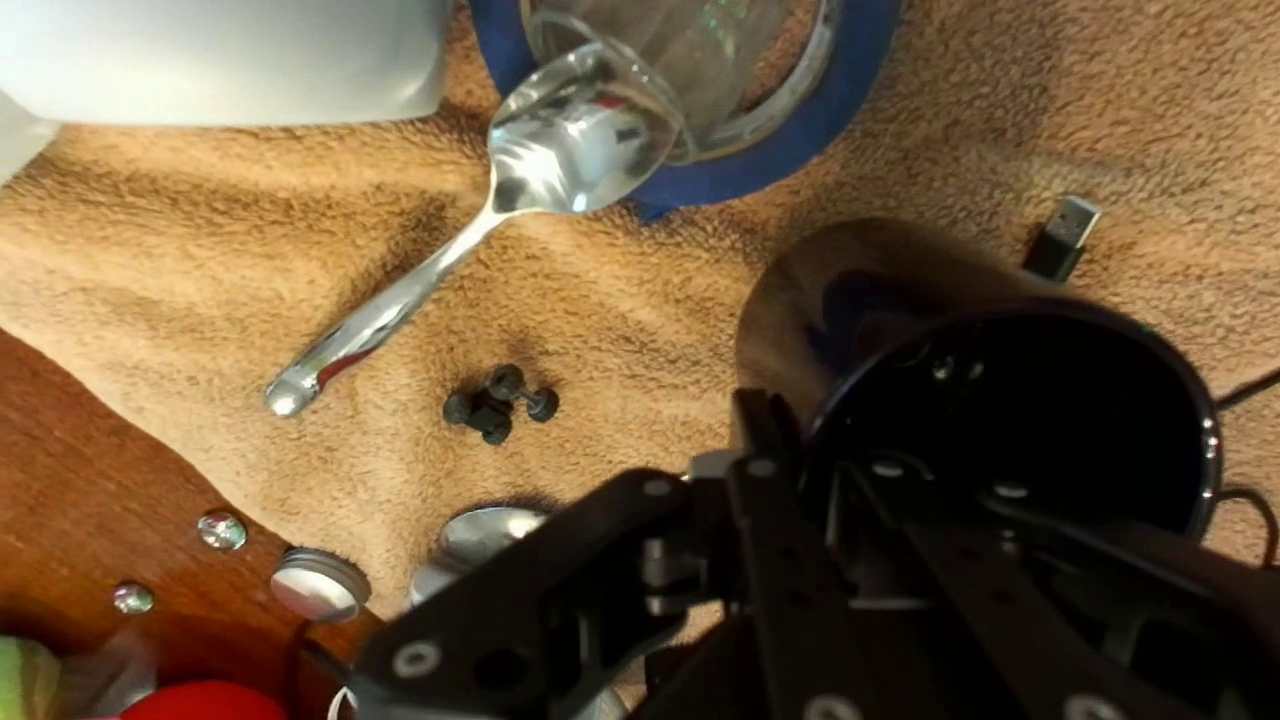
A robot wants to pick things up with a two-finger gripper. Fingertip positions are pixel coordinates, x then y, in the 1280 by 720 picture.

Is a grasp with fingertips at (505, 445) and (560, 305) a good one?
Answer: No

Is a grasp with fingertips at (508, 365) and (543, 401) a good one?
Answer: No

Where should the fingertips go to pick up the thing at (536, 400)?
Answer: [[463, 317], [591, 437]]

